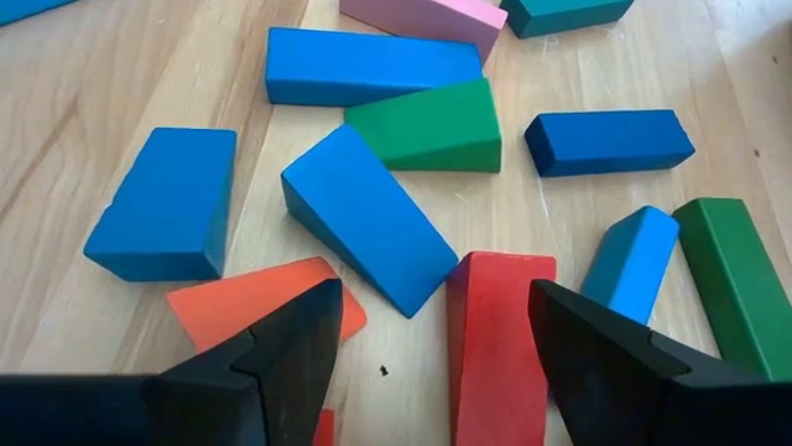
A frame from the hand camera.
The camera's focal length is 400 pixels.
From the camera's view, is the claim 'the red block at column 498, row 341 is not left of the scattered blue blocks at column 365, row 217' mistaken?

no

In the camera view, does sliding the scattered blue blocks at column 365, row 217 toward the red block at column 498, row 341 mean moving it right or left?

right

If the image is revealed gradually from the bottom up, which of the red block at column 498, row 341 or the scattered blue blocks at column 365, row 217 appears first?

the red block

